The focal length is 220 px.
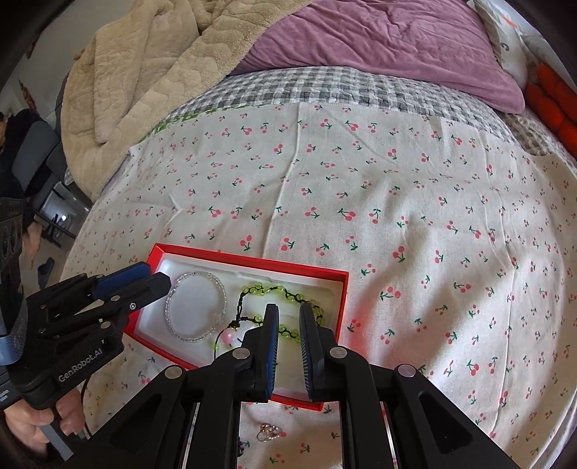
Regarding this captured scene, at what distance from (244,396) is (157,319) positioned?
0.500 ft

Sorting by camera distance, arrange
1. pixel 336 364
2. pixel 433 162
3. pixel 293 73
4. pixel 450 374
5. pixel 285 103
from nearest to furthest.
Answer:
pixel 336 364 → pixel 450 374 → pixel 433 162 → pixel 285 103 → pixel 293 73

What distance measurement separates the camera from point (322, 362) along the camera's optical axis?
0.240ft

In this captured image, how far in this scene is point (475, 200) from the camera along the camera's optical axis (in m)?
0.190

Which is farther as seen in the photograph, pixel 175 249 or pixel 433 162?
pixel 433 162

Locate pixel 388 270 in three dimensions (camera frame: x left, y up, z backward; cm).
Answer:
(-9.1, -1.6, -19.0)

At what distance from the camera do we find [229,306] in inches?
6.56

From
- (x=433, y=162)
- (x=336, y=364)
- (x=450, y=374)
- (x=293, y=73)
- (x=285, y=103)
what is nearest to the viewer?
(x=336, y=364)

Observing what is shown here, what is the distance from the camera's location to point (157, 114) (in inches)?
14.46

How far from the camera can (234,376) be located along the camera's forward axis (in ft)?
0.214

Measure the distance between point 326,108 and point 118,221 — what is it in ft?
1.251

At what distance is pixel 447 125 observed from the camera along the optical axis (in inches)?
8.56

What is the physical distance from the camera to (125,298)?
0.111 m

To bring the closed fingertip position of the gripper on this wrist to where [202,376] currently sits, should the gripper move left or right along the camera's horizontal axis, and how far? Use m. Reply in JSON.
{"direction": "left", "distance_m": 0.033}

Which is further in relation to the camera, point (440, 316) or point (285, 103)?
point (285, 103)

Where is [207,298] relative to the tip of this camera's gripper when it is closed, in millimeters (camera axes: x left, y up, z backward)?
(69, 0, -44)

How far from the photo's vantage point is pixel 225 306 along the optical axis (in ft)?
0.547

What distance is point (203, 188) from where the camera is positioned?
270 millimetres

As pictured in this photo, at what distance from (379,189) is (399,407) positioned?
0.697 feet

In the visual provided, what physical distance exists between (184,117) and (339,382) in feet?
1.519

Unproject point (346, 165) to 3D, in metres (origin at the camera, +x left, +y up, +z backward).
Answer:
(-0.071, 0.110, -0.255)

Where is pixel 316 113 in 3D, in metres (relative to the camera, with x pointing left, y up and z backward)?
(-0.038, 0.196, -0.264)

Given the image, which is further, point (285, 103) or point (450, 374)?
point (285, 103)

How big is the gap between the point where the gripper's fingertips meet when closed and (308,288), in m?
0.034

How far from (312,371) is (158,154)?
45.4 centimetres

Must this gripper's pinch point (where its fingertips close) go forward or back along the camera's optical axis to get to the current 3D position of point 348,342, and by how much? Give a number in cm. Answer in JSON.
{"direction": "forward", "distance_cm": 4.4}

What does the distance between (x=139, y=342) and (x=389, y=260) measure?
23.5 centimetres
